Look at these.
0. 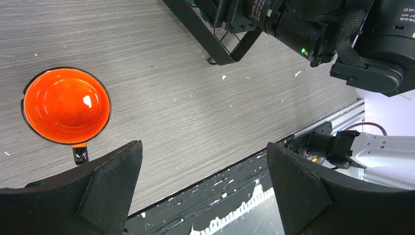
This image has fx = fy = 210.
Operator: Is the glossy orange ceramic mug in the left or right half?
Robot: left
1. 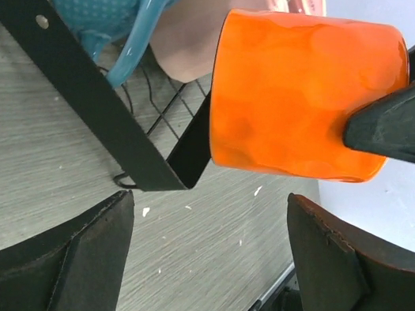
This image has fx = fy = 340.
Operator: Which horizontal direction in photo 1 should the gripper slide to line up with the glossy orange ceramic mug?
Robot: right
